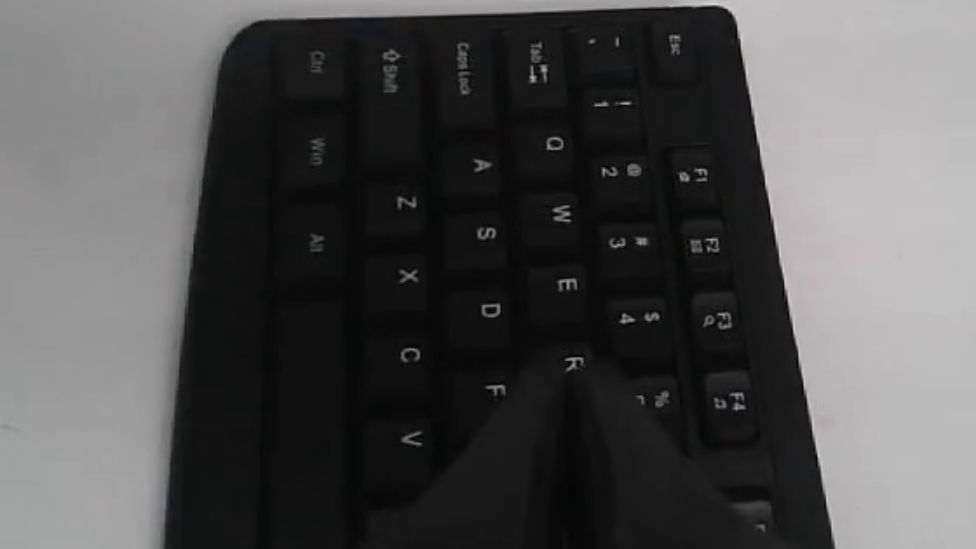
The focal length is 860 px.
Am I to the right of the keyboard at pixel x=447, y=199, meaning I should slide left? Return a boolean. true
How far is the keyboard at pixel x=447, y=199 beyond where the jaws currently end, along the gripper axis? around 0.095 metres
